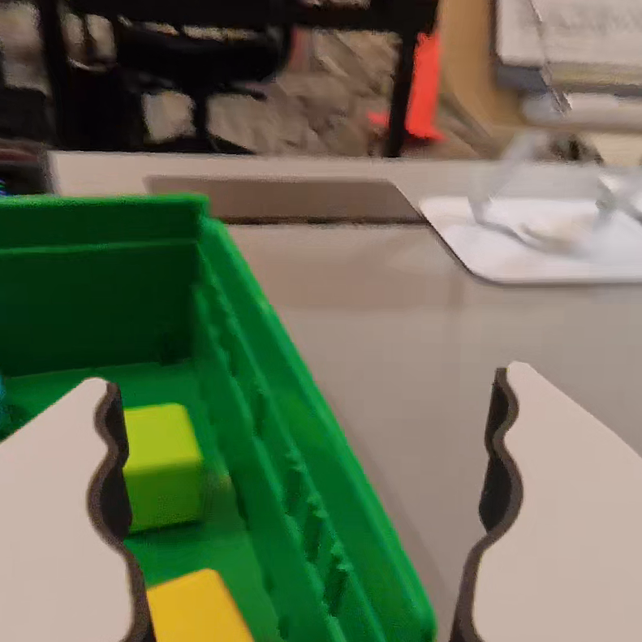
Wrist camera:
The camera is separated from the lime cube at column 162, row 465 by 0.27 m.
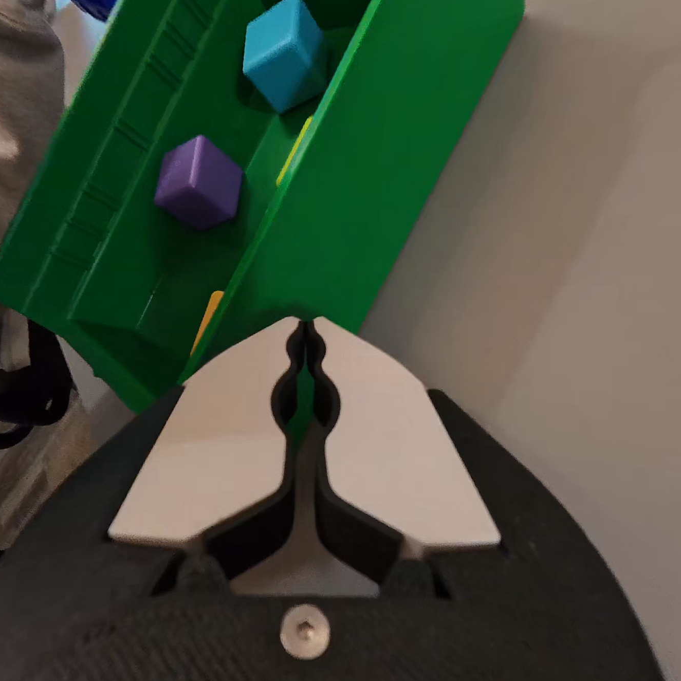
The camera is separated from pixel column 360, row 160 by 0.15 m.
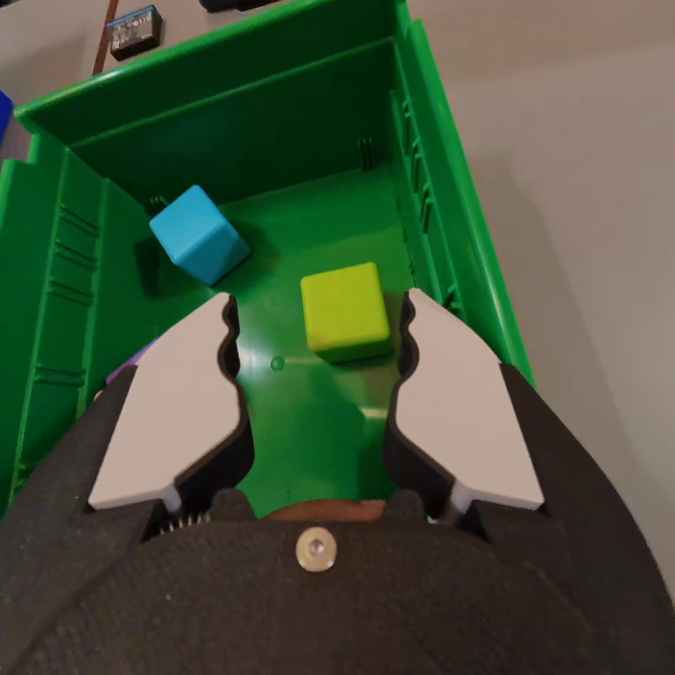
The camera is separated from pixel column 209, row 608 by 0.05 m.
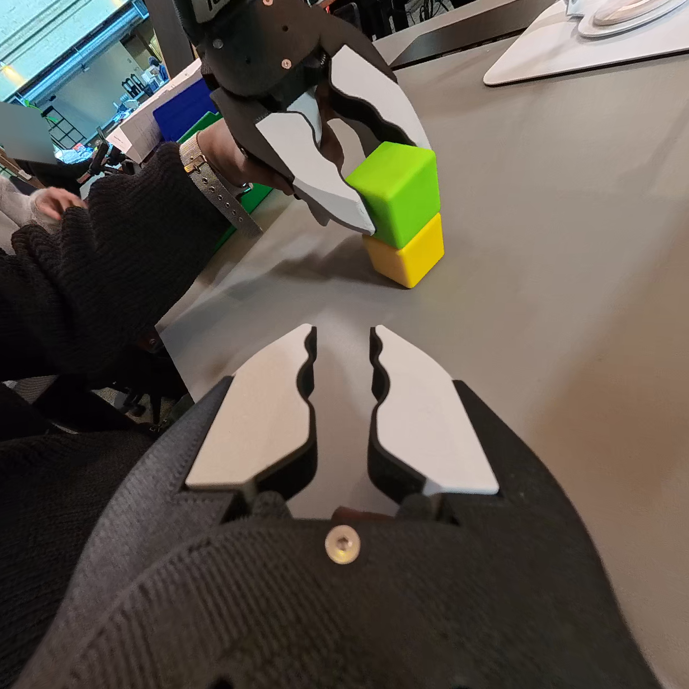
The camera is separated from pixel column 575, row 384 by 0.14 m.
